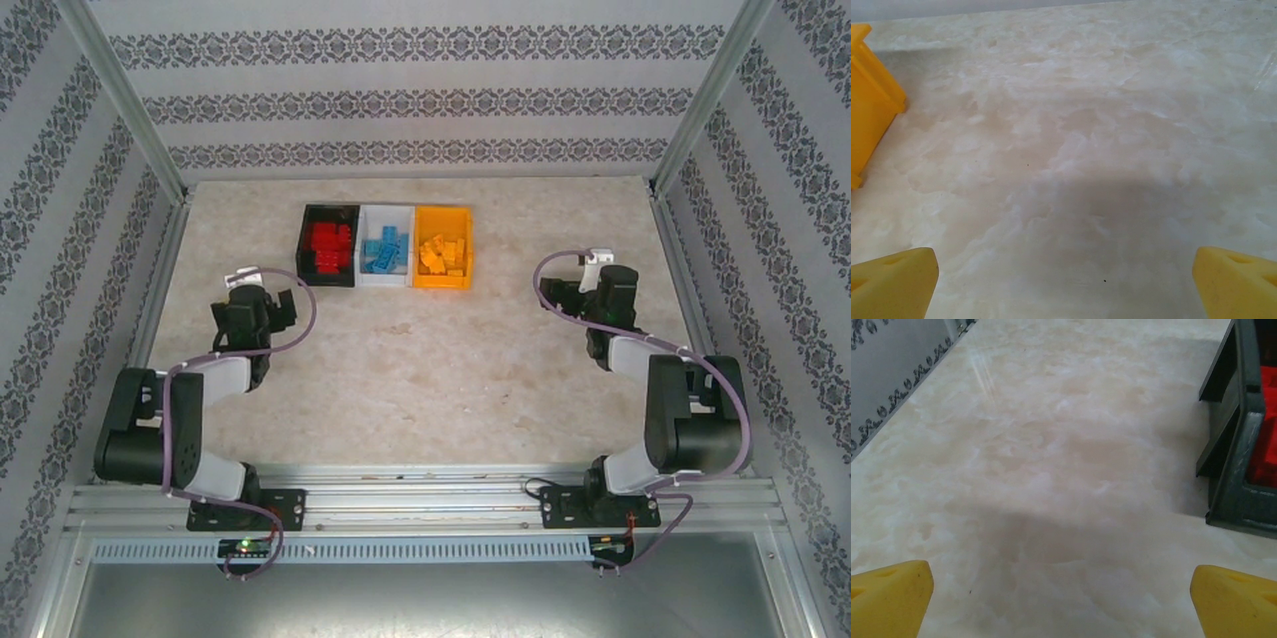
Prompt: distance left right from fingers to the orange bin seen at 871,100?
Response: The lateral shift required before the jaws line up with the orange bin seen at 871,100 is 7.0 in left.

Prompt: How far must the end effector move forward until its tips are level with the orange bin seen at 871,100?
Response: The forward distance from the fingertips along the gripper's axis to the orange bin seen at 871,100 is 6.8 in.

